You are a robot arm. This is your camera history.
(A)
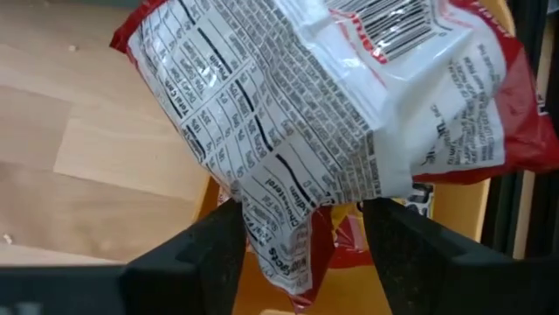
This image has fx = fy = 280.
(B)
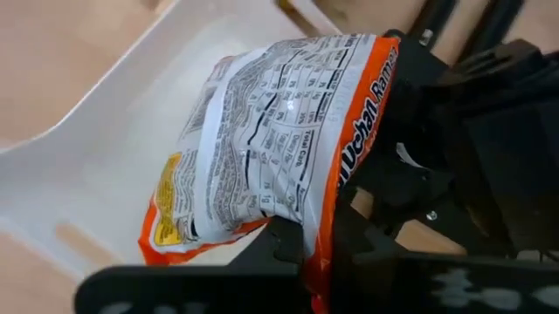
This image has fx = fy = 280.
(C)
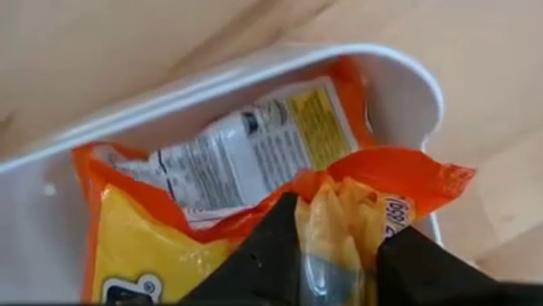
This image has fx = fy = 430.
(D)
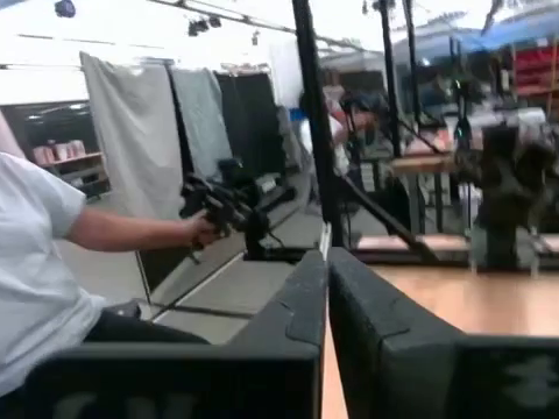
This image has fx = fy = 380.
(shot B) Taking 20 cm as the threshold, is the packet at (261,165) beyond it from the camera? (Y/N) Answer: N
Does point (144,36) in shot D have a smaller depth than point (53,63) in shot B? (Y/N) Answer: N
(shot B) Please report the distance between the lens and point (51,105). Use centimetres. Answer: 20.9
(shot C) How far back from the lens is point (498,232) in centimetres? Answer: 19.9
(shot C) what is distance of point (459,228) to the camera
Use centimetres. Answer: 19.7
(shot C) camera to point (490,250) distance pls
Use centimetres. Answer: 20.2
